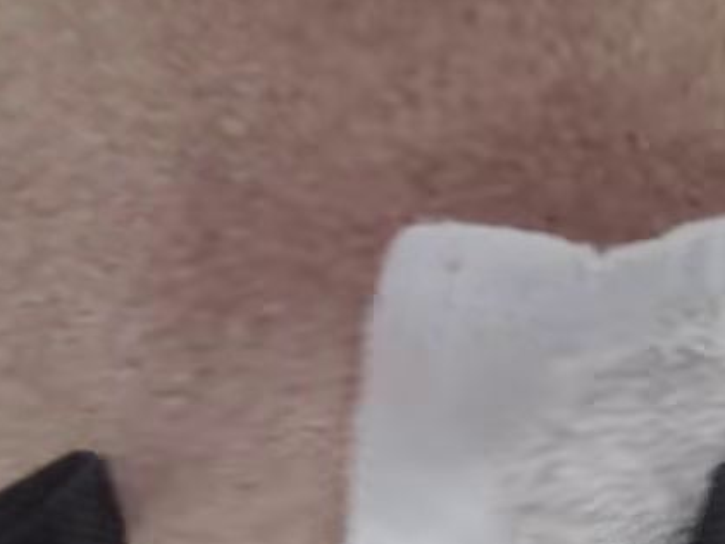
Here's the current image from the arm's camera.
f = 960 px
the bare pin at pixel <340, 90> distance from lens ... bare pin not found
camera-to-towel at pixel <598, 422> distance ... 101 millimeters
Euclidean the spot at <617, 531>–the spot at <643, 372> ... 18 millimeters
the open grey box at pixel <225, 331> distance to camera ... not found
estimated depth of the spot at <507, 135> ... 100 millimeters
